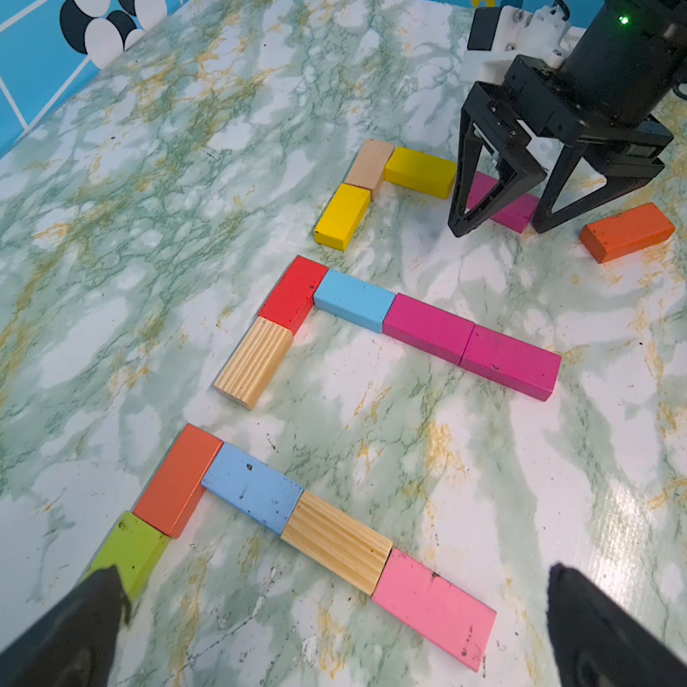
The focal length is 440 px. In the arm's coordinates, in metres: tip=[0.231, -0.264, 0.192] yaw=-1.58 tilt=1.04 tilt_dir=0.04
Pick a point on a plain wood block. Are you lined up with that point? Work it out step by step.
Plain wood block: pixel (319, 532)
Spot straight below the gripper: (352, 624)
Offset right in the picture ≈ -0.017 m
Offset up in the picture ≈ 0.043 m
Picture right, in the arm's axes = (cos(yaw), sin(yaw)) = (cos(-1.58), sin(-1.58)) = (-0.009, -1.000)
Picture up, in the arm's axes = (-sin(yaw), cos(yaw)) = (1.000, -0.009)
Move = offset right × picture right + offset up × picture up = -0.017 × (-0.009, -1.000) + 0.043 × (1.000, -0.009) = (0.043, 0.017) m
Target = tip + move = (0.231, -0.264) + (0.043, 0.017) = (0.274, -0.247) m
Length of the move = √(0.043² + 0.017²) = 0.046 m
Lined up (within 0.02 m)? 0.046 ≥ 0.02, so no
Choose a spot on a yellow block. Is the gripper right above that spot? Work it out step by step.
Yellow block: pixel (345, 213)
Spot straight below the gripper: (352, 624)
Offset right in the picture ≈ 0.006 m
Offset up in the picture ≈ 0.281 m
Picture right, in the arm's axes = (cos(yaw), sin(yaw)) = (cos(-1.58), sin(-1.58)) = (-0.009, -1.000)
Picture up, in the arm's axes = (-sin(yaw), cos(yaw)) = (1.000, -0.009)
Move = offset right × picture right + offset up × picture up = 0.006 × (-0.009, -1.000) + 0.281 × (1.000, -0.009) = (0.281, -0.009) m
Target = tip + move = (0.231, -0.264) + (0.281, -0.009) = (0.512, -0.273) m
Length of the move = √(0.281² + (-0.009)²) = 0.281 m
Lined up (within 0.02 m)? 0.281 ≥ 0.02, so no
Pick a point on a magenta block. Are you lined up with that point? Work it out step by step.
Magenta block: pixel (424, 326)
Spot straight below the gripper: (352, 624)
Offset right in the picture ≈ 0.059 m
Offset up in the picture ≈ 0.172 m
Picture right, in the arm's axes = (cos(yaw), sin(yaw)) = (cos(-1.58), sin(-1.58)) = (-0.009, -1.000)
Picture up, in the arm's axes = (-sin(yaw), cos(yaw)) = (1.000, -0.009)
Move = offset right × picture right + offset up × picture up = 0.059 × (-0.009, -1.000) + 0.172 × (1.000, -0.009) = (0.171, -0.061) m
Target = tip + move = (0.231, -0.264) + (0.171, -0.061) = (0.402, -0.325) m
Length of the move = √(0.171² + (-0.061)²) = 0.182 m
Lined up (within 0.02 m)? 0.182 ≥ 0.02, so no
